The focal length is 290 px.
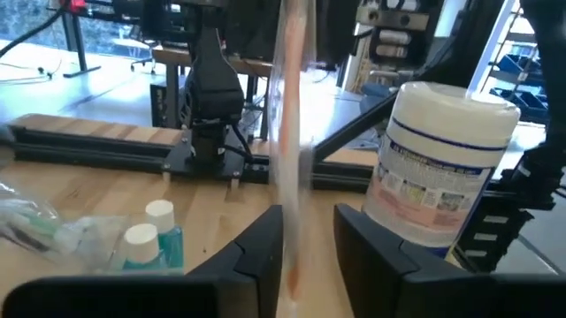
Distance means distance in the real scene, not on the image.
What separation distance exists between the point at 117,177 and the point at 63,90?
352.4 centimetres

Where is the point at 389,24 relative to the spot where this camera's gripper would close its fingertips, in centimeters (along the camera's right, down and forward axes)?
(5.6, -10.7, 7.1)

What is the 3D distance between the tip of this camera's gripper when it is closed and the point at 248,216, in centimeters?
30.3

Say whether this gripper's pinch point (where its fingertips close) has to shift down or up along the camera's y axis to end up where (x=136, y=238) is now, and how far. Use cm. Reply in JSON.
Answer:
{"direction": "down", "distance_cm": 3.8}

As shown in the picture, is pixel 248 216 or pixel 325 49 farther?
pixel 248 216

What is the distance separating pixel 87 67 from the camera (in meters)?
3.746

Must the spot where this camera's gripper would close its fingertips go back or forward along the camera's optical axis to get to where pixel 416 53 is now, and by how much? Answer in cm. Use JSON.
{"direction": "forward", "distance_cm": 8.1}

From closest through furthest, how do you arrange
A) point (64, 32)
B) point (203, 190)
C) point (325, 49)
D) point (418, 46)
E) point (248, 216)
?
point (325, 49), point (418, 46), point (248, 216), point (203, 190), point (64, 32)

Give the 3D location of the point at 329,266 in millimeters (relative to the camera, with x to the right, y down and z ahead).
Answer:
(53, 124, 339)

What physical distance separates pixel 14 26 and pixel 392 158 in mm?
5140

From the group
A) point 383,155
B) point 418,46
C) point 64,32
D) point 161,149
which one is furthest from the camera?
point 64,32

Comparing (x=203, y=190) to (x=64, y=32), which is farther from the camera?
(x=64, y=32)

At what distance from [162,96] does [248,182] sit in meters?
1.960

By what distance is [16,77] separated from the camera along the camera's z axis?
3.171 metres

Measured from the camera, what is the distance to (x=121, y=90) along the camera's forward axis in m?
3.354

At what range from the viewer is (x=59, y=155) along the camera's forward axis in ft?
1.469

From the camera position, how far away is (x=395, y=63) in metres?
0.195

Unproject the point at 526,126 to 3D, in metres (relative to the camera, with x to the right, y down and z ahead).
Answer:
(3.101, -0.449, 3.630)

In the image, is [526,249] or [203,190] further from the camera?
[526,249]

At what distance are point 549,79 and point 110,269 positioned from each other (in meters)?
0.663

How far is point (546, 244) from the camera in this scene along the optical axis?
6.279 feet

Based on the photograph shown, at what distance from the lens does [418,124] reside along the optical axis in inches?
9.98

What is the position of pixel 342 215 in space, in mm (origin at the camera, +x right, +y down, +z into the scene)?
(19, 18, 93)

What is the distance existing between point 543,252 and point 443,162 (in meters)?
2.276

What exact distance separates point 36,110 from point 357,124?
10.415 ft

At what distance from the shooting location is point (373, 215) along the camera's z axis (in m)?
0.312

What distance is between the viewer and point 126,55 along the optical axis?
12.738 feet
